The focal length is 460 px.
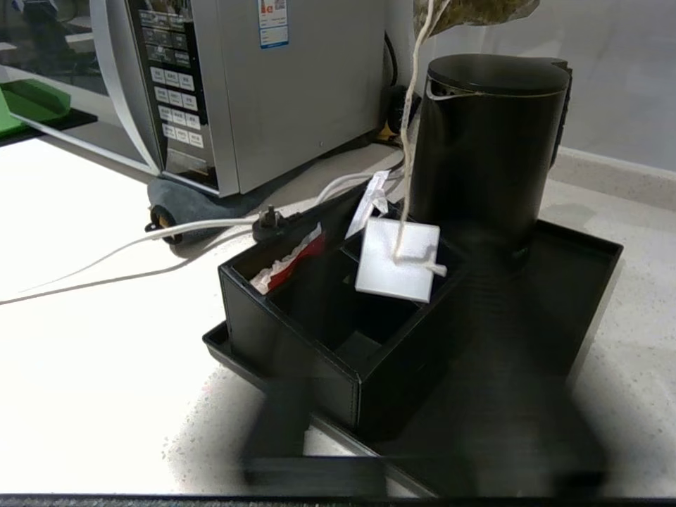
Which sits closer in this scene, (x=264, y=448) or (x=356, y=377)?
(x=356, y=377)

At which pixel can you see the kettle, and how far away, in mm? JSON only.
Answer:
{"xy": [485, 155], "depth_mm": 371}

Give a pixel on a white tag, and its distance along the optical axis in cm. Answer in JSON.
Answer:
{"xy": [398, 267], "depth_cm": 31.5}

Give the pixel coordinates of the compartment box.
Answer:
[303, 330]

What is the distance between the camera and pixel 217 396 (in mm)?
331

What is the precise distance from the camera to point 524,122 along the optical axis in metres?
0.353

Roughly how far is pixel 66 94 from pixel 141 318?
43.5cm

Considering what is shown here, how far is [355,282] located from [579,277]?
0.757 feet

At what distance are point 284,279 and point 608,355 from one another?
0.268 m

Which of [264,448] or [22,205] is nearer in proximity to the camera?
[264,448]

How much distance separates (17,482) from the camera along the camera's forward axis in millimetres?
277

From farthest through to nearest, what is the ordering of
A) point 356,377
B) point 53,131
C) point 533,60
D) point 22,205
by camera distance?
1. point 53,131
2. point 22,205
3. point 533,60
4. point 356,377

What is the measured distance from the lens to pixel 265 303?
29.4cm

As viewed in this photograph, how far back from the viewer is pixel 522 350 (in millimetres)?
353

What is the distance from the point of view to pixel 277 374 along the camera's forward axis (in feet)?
1.062

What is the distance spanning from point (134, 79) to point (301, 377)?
40.2 cm

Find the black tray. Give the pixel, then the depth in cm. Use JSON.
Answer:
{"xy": [584, 246], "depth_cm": 46.4}

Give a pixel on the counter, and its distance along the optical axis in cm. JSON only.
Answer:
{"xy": [48, 393], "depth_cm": 33.2}

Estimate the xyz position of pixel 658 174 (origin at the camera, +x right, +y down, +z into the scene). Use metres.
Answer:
(0.396, -0.098, 0.540)

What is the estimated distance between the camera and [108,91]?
0.581 meters

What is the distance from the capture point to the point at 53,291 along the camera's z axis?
0.432 metres

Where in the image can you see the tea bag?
(472,10)

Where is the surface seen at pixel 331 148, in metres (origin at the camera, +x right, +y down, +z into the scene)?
(-0.008, -0.150, 0.658)
